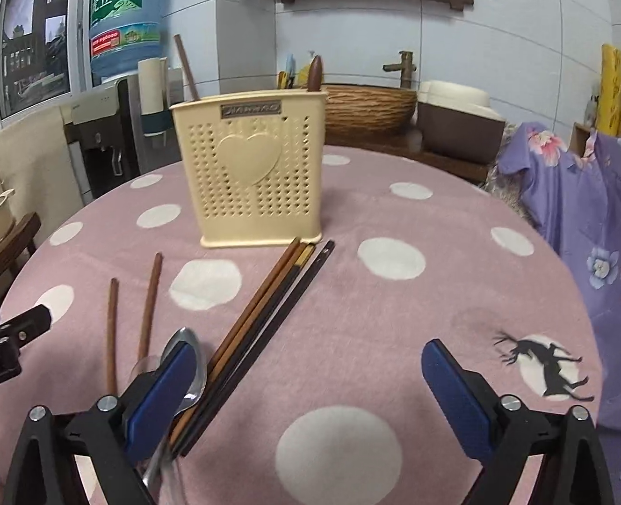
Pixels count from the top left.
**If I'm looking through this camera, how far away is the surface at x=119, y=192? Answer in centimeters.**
46.2 cm.

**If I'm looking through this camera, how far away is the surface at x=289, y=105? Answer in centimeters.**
21.9 cm.

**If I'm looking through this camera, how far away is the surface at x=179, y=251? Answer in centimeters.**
29.4 cm.

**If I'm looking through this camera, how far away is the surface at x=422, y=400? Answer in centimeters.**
15.7 cm.

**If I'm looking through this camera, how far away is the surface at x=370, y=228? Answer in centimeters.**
32.9 cm.

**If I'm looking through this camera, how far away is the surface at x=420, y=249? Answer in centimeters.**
29.5 cm.

